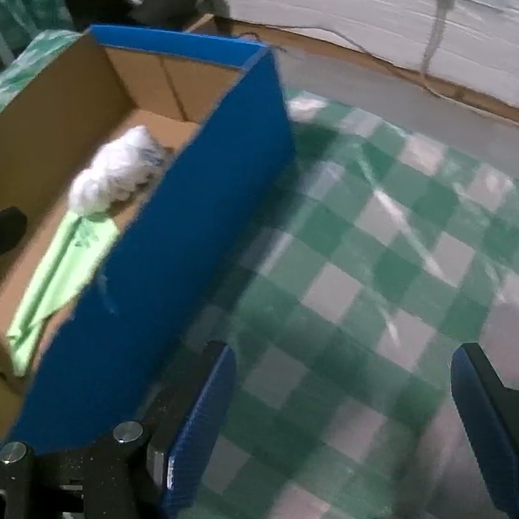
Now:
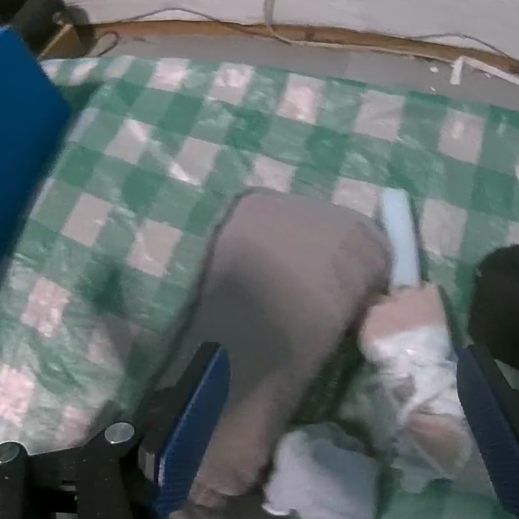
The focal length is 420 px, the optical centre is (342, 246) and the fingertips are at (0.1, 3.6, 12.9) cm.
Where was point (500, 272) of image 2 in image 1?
out of view
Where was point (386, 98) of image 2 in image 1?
out of view
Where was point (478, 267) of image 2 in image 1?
out of view
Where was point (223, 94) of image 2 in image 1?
[480, 196]
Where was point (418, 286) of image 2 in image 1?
out of view
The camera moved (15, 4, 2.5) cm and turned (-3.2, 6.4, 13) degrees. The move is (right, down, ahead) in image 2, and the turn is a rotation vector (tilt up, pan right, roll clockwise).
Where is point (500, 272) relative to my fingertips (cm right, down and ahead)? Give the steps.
Same point in image 1: out of view, so can't triangulate
Depth by eye ≈ 22.5 cm
Right of the camera ≈ 8.9 cm
Down from the camera ≈ 1.5 cm
From the fingertips = (right, down, depth) - fingertips = (8.9, 1.5, 22.5) - (0.1, 3.6, 12.9) = (8.8, -2.1, 9.6) cm
Between the fingers? no
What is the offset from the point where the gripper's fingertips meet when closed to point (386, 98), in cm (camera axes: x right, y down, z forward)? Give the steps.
Same point in image 1: out of view, so can't triangulate
Depth by eye ≈ 28.4 cm
Right of the camera ≈ 3.1 cm
Down from the camera ≈ -10.5 cm
From the fingertips = (right, down, depth) - fingertips = (3.1, -10.5, 28.4) - (0.1, 3.6, 12.9) = (3.0, -14.1, 15.5) cm
Between the fingers? no
